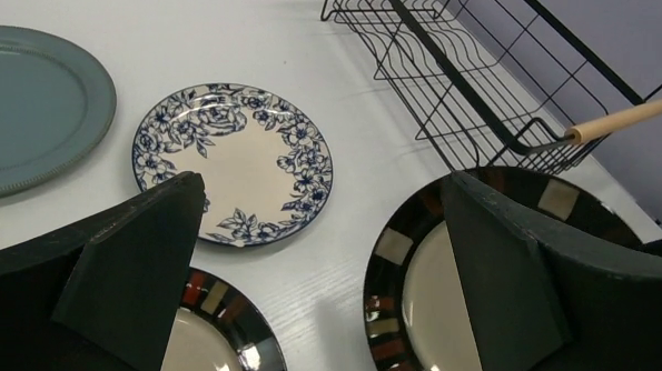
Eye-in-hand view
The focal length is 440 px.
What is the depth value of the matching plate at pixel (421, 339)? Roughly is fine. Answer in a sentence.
Seen from the camera, the matching plate at pixel (421, 339) lies at a depth of 361 mm.

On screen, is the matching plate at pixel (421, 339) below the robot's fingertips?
Yes.

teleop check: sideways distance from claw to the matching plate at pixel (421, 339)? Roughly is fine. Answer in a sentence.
In the left-right direction, the matching plate at pixel (421, 339) is displaced from the claw by 74 mm right.

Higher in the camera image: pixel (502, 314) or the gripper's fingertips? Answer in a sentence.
The gripper's fingertips are higher in the camera image.

